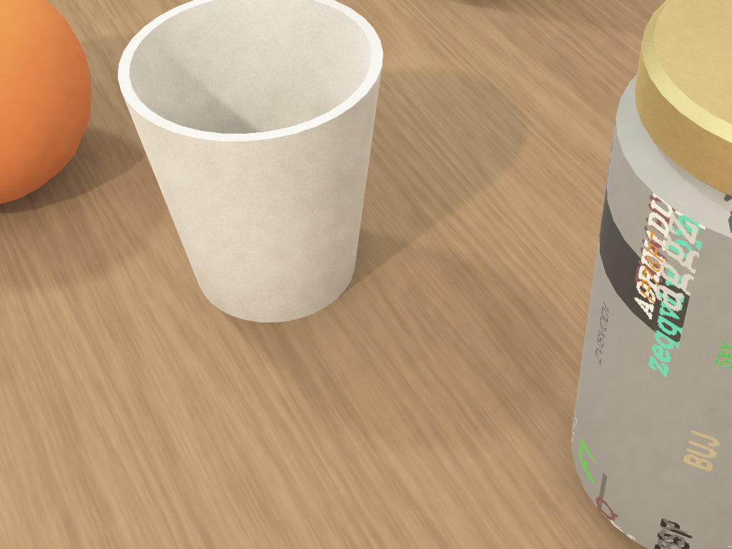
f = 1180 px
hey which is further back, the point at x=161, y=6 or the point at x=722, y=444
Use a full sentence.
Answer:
Of the point at x=161, y=6 and the point at x=722, y=444, the one sitting further away is the point at x=161, y=6.
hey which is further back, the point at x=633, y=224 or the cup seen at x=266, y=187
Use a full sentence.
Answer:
Of the point at x=633, y=224 and the cup seen at x=266, y=187, the one sitting further away is the cup seen at x=266, y=187.
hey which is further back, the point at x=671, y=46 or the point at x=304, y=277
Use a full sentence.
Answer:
Of the point at x=671, y=46 and the point at x=304, y=277, the one sitting further away is the point at x=304, y=277.
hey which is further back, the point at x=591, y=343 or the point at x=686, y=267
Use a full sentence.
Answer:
Of the point at x=591, y=343 and the point at x=686, y=267, the one sitting further away is the point at x=591, y=343.
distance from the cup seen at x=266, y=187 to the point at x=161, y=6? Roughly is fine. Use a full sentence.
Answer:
Measured point to point, the cup seen at x=266, y=187 and the point at x=161, y=6 are 0.21 meters apart.
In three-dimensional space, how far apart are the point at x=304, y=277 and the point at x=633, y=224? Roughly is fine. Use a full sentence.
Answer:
distance from the point at x=304, y=277 to the point at x=633, y=224 is roughly 0.13 meters
